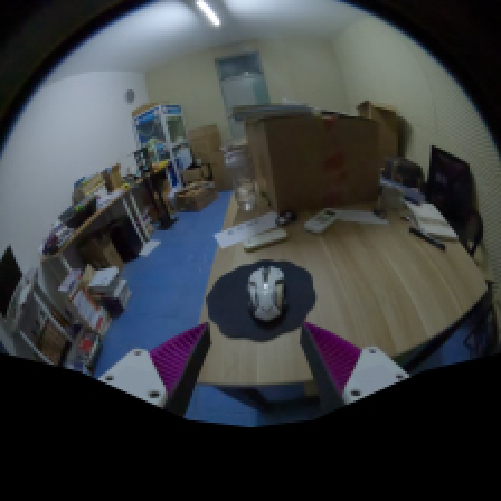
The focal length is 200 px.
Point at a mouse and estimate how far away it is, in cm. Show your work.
Position in the image: (267, 285)
Opposite edges: (249, 294), (285, 294)
Span in the image = 285 - 249 = 36 px
Real span ≈ 6.4 cm
Depth = focal length * real span / span in the image = 200 * 6.4 / 36 = 35.6 cm
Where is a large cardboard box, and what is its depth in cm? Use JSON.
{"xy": [312, 162], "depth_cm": 52.8}
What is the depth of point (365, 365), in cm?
7.6
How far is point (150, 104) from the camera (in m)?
2.299
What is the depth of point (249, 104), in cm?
293.6
